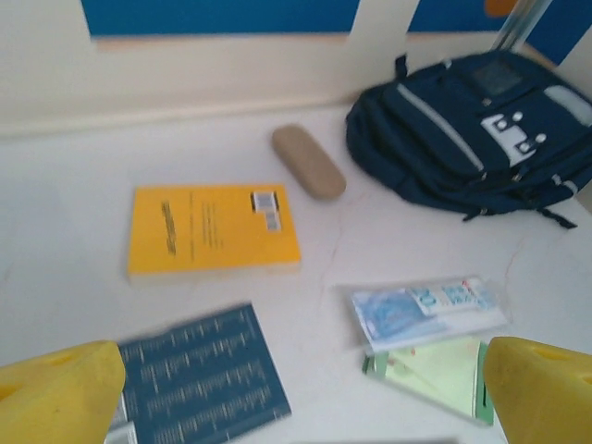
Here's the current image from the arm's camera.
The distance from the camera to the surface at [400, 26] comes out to 669 millimetres.
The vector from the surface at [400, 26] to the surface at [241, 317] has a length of 594 millimetres.
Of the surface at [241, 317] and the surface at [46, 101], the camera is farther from the surface at [46, 101].
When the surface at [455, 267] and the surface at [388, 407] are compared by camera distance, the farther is the surface at [455, 267].
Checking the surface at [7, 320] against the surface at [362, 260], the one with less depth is the surface at [7, 320].
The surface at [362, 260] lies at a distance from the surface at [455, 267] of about 143 millimetres.
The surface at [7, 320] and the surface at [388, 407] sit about 416 millimetres from each other.
